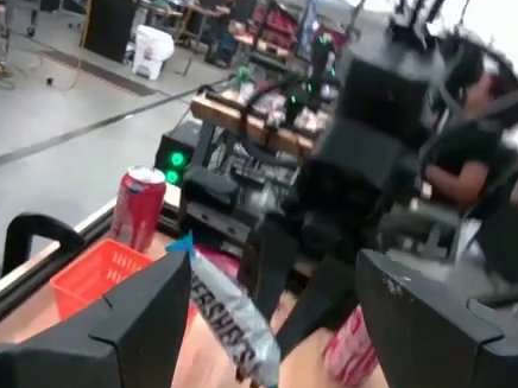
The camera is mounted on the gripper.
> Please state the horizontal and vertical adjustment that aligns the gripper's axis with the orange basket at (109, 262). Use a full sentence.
To line the gripper up with the orange basket at (109, 262) in its own frame, it should move 18.5 centimeters to the left and 19.1 centimeters down.
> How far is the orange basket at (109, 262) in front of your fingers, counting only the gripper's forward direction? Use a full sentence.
In the gripper's forward direction, the gap from the tips to the orange basket at (109, 262) measures 34.8 centimeters.
